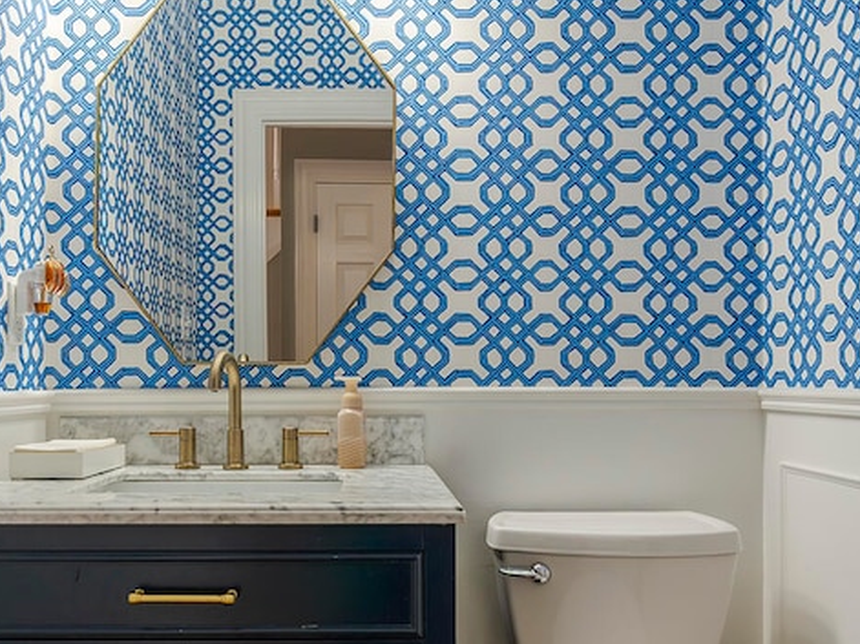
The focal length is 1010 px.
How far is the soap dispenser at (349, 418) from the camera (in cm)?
196.6
